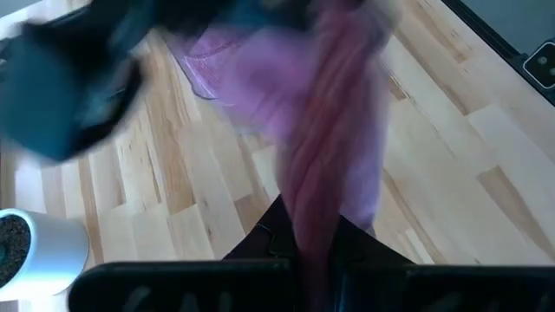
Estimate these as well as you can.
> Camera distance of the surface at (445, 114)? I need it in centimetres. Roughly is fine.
The camera is 36 cm from the surface at (445, 114).
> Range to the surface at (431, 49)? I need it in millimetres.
Its depth is about 400 mm.
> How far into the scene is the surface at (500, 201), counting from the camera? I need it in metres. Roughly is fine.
The depth is 0.31 m.
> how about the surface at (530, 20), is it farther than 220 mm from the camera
yes
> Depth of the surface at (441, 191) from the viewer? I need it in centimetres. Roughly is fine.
Around 32 cm.
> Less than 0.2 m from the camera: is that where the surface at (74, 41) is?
yes
